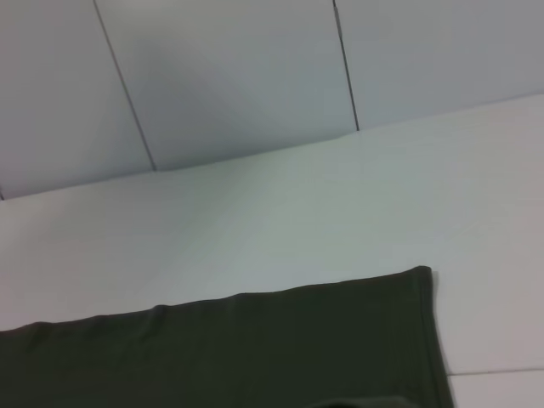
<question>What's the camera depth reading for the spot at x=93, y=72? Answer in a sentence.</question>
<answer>The spot at x=93, y=72 appears at a camera distance of 94.3cm.</answer>
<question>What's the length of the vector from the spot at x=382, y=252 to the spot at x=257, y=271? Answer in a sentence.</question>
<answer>Measured in 3D, the distance from the spot at x=382, y=252 to the spot at x=257, y=271 is 12.7cm.</answer>
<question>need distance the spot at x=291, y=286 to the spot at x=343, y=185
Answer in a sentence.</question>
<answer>Going straight from the spot at x=291, y=286 to the spot at x=343, y=185 covers 23.9cm.</answer>
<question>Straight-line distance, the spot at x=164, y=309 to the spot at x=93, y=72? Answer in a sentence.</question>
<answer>The actual distance between the spot at x=164, y=309 and the spot at x=93, y=72 is close to 60.1cm.</answer>
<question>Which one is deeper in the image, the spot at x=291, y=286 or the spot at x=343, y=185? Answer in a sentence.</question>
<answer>From the camera's viewpoint, the farther of the spot at x=343, y=185 and the spot at x=291, y=286 is the spot at x=343, y=185.</answer>
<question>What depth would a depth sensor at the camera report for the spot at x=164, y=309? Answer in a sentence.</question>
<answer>The spot at x=164, y=309 sits 50.3cm from the camera.</answer>
